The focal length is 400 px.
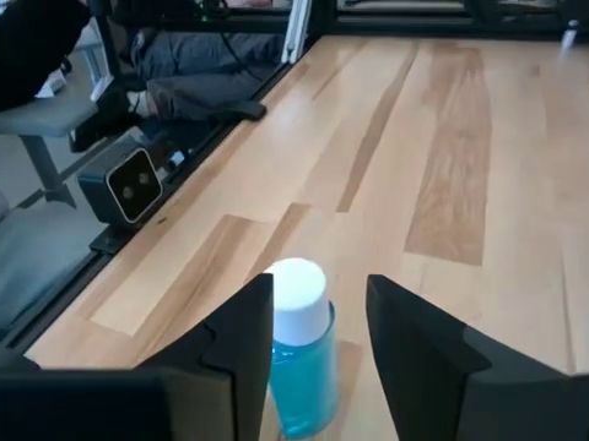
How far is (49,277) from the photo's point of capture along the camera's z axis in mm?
540

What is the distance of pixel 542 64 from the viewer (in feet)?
1.44

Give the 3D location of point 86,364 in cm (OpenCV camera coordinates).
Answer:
(-11.1, 7.7, 20.8)

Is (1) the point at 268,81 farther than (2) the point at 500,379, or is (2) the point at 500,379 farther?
(1) the point at 268,81

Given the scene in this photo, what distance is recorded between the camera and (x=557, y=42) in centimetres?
47.7

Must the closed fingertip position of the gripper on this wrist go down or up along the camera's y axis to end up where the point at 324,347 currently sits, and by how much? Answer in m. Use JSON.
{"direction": "down", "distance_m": 0.024}

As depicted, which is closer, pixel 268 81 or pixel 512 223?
pixel 512 223

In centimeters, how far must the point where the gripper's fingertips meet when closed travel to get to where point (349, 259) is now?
14.3

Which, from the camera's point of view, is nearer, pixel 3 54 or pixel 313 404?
pixel 313 404

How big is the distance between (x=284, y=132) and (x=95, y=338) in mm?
236

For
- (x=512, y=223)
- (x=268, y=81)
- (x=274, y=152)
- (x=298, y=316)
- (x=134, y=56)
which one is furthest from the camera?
(x=134, y=56)

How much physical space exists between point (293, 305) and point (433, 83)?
377 millimetres

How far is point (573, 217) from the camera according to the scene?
0.26 m

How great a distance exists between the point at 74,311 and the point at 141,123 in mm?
972

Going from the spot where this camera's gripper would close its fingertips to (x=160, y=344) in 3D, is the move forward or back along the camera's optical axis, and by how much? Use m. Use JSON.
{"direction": "forward", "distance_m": 0.104}

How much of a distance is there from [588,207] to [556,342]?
0.384ft

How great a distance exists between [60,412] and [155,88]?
3.737 ft

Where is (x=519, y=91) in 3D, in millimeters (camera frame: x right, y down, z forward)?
(221, -127, 395)

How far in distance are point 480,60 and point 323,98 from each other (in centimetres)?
19.4

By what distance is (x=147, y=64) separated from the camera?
1086 millimetres

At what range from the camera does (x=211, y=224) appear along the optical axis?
283 millimetres

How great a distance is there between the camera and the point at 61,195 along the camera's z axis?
78.1 cm

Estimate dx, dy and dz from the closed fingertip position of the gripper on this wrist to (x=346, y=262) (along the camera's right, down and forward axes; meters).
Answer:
(0.025, 0.007, 0.138)

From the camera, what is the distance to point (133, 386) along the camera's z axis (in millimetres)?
35

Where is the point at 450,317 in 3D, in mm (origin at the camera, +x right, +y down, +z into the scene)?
(30, 19, 78)

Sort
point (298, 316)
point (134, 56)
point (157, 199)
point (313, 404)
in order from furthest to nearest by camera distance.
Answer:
point (134, 56), point (157, 199), point (313, 404), point (298, 316)

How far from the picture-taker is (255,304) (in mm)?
84
